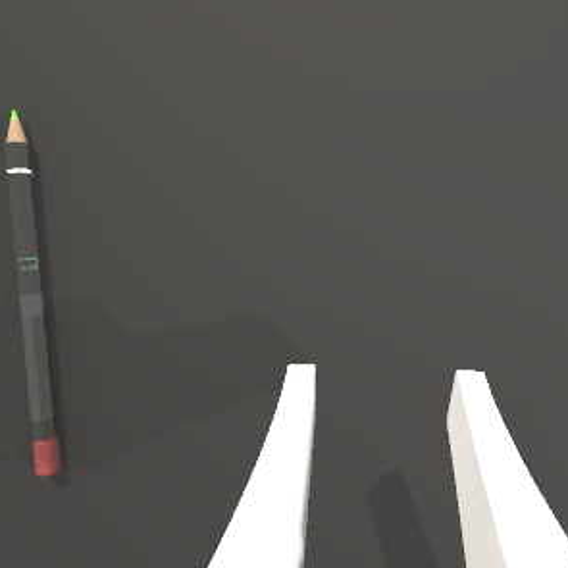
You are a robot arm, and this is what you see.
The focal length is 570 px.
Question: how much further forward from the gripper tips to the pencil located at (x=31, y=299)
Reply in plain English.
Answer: 0.050 m along the approach axis.

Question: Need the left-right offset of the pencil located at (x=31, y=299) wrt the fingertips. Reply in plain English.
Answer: 0.110 m left, approximately.

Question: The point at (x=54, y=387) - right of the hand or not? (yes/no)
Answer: no

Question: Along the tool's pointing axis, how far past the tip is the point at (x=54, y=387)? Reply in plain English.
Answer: That'd be 0.039 m.

